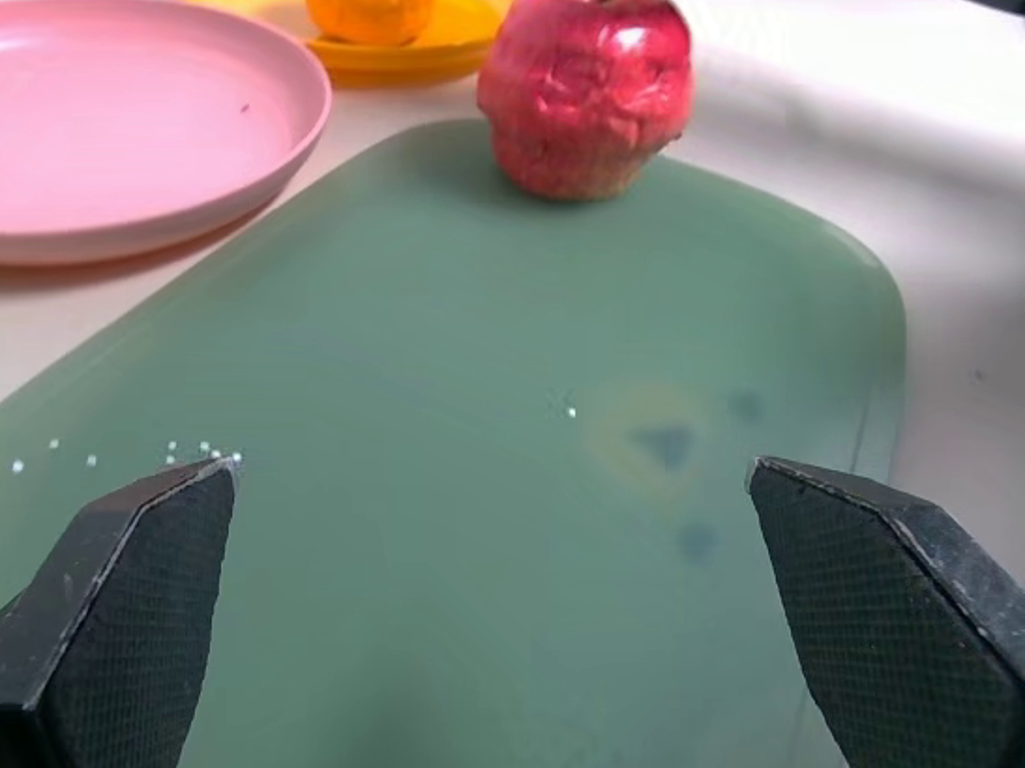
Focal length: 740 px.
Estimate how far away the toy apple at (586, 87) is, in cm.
26.5
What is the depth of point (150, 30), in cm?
34.6
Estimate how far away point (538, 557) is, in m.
0.174
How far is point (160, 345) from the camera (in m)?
0.216
